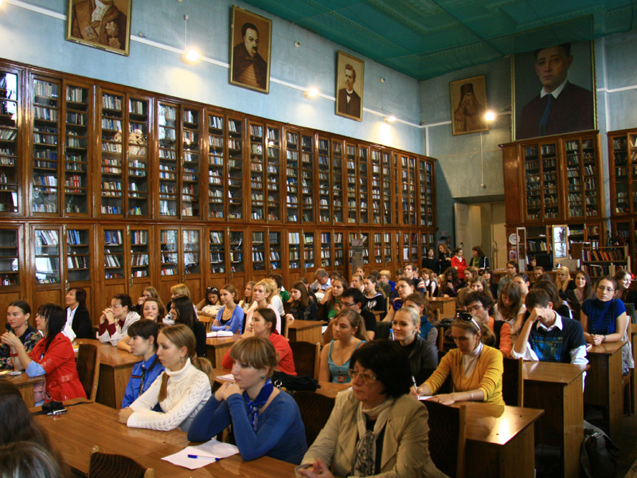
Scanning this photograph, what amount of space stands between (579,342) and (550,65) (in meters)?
12.2

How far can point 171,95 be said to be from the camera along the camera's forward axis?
931 centimetres

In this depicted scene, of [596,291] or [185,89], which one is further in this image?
[185,89]

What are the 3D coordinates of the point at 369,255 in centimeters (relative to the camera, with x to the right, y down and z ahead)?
(140, 45, 1369)

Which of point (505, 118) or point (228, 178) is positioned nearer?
point (228, 178)

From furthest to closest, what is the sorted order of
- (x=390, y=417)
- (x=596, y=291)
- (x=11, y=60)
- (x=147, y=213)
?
(x=147, y=213), (x=11, y=60), (x=596, y=291), (x=390, y=417)

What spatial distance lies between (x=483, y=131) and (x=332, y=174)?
588 centimetres

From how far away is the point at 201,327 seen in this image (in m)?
4.55

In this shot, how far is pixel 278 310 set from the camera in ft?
20.1

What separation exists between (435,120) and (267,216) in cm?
819

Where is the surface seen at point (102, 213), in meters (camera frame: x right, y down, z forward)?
(-3.55, -0.41, 8.12)

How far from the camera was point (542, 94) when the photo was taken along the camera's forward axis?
46.1ft

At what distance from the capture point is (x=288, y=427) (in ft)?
7.43

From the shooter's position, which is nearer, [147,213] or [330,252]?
[147,213]

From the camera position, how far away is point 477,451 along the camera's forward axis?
240 centimetres

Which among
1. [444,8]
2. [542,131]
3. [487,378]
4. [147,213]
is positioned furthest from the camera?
[542,131]

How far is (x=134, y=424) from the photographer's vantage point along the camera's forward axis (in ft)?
8.50

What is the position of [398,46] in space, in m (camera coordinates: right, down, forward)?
(2.15, -5.17, 13.30)

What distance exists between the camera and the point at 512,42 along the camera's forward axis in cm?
1319

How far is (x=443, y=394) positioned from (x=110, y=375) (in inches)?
113

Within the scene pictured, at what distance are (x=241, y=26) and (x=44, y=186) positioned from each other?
5.40 m

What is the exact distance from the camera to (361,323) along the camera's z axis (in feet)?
12.3

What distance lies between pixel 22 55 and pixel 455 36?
32.1 ft
